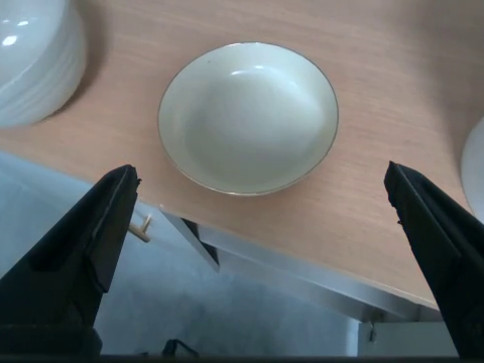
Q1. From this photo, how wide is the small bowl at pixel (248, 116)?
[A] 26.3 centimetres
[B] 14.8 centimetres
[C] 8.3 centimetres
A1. B

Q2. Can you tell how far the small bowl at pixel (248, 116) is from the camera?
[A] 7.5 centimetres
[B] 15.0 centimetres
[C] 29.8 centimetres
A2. C

